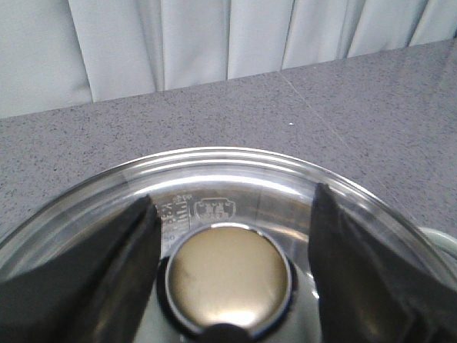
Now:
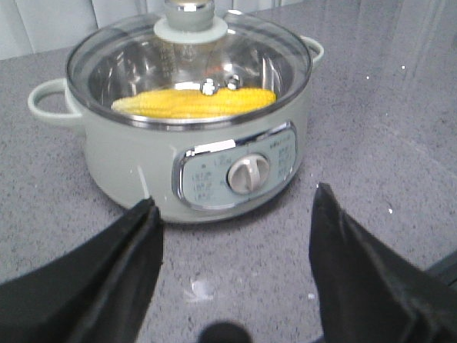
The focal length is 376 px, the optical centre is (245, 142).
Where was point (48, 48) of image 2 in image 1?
[13, 111]
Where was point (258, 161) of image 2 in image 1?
out of view
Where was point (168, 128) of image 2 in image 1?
out of view
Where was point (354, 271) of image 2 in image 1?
on the gripper
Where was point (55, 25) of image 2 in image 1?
[24, 82]
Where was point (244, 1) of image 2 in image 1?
[300, 51]
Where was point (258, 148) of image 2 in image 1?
out of view
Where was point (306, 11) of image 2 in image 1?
[384, 69]
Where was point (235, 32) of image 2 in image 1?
hidden
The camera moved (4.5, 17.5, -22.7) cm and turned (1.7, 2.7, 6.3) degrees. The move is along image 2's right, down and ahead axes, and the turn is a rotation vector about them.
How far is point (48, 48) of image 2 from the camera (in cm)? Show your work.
Same point in image 1: (13, 111)
Lens distortion: small
Without the rotation = (13, 111) rotated by (-1.7, -2.7, -6.3) degrees = (-13, 149)
Shift in y = 149 - 48 = 101 px
Pixels from centre = 149 - 142 = 7 px
Depth = (focal length * move down - pixels from centre * move ahead) / shift = (376 * 17.5 - 7 * (-22.7)) / 101 = (6580 - (-158.9)) / 101 = 6738.9 / 101 = 66.7 cm
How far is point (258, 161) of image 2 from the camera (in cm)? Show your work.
Same point in image 1: out of view, so can't triangulate
Estimated depth ≈ 31.8 cm
